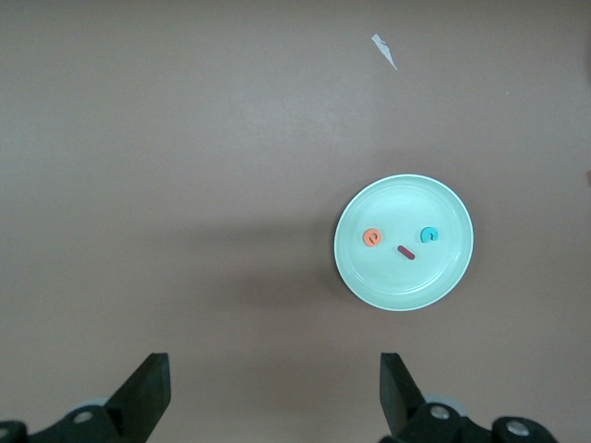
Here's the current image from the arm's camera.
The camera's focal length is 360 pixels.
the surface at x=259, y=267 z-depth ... 52.8 cm
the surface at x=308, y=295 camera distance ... 53.7 cm
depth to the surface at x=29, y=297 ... 52.9 cm
